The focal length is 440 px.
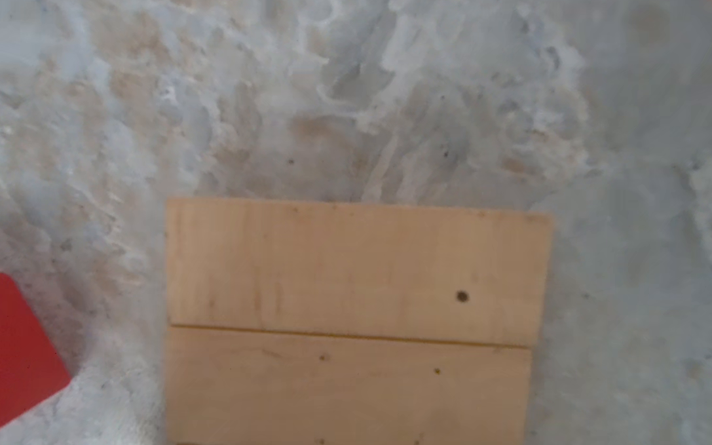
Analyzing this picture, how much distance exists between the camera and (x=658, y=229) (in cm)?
10.3

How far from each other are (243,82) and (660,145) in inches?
3.53

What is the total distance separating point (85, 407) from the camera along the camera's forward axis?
0.100 metres

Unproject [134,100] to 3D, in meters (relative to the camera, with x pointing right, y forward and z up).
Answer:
(-0.050, 0.099, 0.025)

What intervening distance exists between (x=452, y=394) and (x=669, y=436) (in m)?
0.057

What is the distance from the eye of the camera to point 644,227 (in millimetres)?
103

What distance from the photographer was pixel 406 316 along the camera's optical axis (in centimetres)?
8.8

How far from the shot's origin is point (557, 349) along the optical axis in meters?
0.103

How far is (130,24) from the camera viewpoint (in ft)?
0.325

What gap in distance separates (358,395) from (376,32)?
0.071 m

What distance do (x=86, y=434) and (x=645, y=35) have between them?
0.499ft

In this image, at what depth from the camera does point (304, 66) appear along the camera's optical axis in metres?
0.101

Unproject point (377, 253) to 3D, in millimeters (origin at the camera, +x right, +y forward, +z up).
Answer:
(4, 87, -6)

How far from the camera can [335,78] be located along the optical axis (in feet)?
0.331

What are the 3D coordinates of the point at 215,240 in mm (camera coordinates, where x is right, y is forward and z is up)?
(-28, 86, -4)

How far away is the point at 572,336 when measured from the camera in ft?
0.339

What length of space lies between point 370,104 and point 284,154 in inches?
0.83

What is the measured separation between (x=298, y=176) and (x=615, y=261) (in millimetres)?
72
